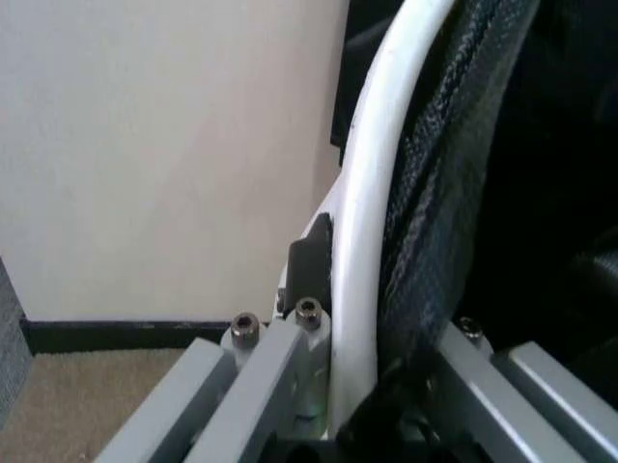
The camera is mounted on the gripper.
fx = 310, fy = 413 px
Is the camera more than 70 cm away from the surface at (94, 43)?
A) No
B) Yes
A
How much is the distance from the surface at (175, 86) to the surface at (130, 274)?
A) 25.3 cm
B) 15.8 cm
A
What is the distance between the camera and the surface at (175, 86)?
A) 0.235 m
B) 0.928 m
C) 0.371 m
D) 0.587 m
C
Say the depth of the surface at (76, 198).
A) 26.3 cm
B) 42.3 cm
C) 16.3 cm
B
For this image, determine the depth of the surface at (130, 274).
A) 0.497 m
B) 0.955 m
A
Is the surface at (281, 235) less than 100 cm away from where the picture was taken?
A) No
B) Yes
B
